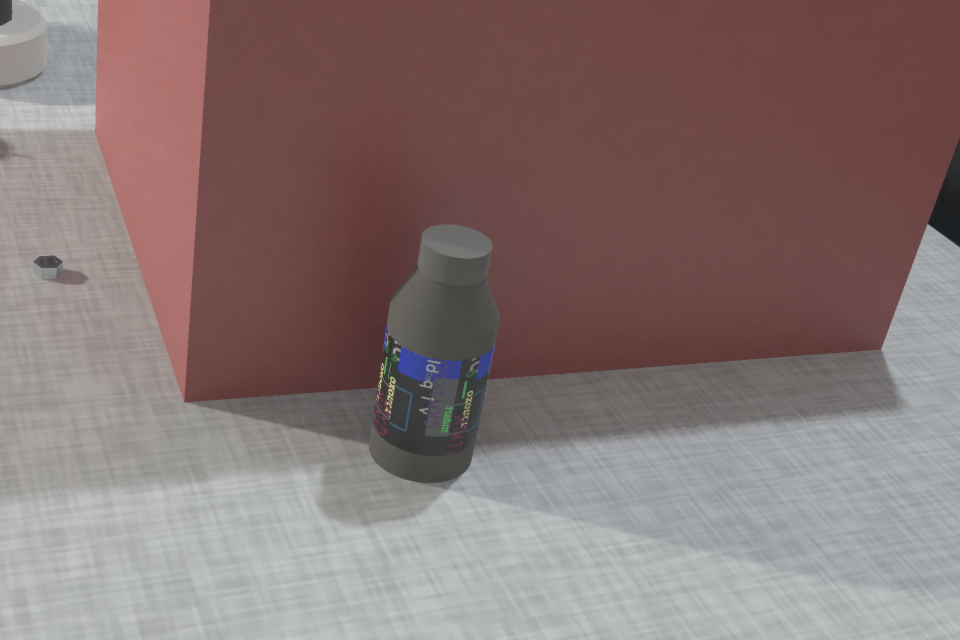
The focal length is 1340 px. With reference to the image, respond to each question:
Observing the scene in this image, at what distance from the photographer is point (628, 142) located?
63.3 cm

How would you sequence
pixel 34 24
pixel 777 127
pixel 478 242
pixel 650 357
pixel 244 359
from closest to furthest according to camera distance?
pixel 478 242 → pixel 244 359 → pixel 777 127 → pixel 650 357 → pixel 34 24

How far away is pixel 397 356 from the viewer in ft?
1.88

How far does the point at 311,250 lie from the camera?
1.972ft

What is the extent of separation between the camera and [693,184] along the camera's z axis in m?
0.66

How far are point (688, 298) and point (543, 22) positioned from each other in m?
0.18

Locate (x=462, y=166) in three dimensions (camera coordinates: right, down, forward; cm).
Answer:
(-0.8, -6.9, 60.7)

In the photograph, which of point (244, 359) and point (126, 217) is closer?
point (244, 359)

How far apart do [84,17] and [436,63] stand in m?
0.55

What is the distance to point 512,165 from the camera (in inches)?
24.26

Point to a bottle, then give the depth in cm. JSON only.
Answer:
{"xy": [436, 359], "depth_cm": 56.4}

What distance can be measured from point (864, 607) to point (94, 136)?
0.55 metres

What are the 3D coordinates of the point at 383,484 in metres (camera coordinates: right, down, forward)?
(-0.042, 0.072, 0.591)

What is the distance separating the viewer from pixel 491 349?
1.899ft

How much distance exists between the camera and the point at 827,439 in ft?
2.24

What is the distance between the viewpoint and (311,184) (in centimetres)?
58.4

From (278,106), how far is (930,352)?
1.397 ft

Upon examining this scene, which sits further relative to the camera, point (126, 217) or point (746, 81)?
point (126, 217)
